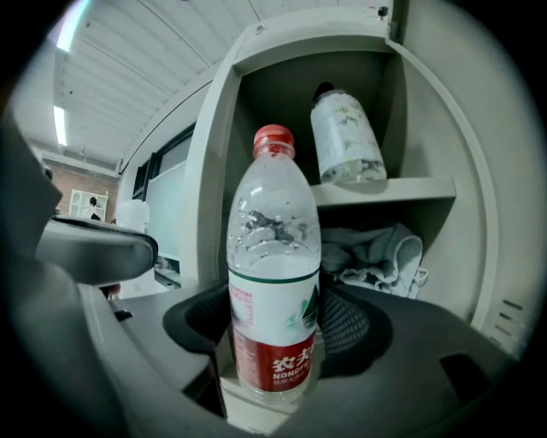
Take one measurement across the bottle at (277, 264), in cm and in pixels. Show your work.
Physical span ~ 4.9 cm
Edge pixels: (228, 264), (319, 264)
Span in pixels = 319 - 228 = 91 px
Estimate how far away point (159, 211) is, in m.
1.463
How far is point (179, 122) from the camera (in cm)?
130.1
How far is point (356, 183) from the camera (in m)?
0.109
